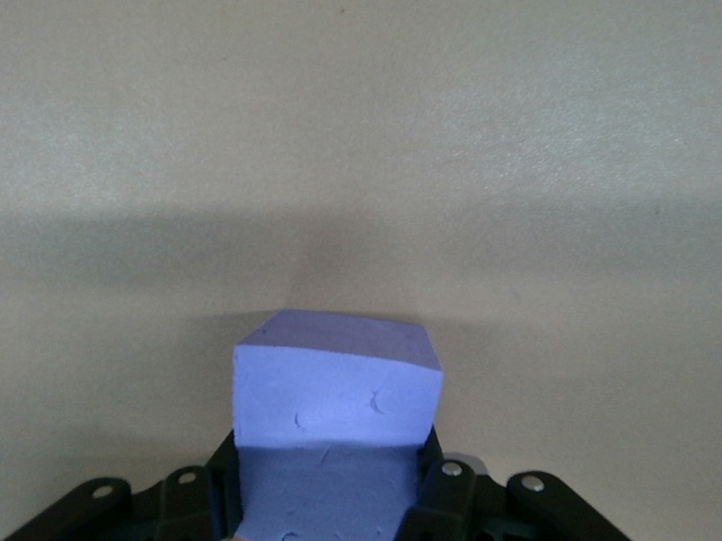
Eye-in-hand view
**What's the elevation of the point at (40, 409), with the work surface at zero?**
~0.0 in

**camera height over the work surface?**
~6.8 in

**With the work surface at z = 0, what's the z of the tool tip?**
~0.9 in

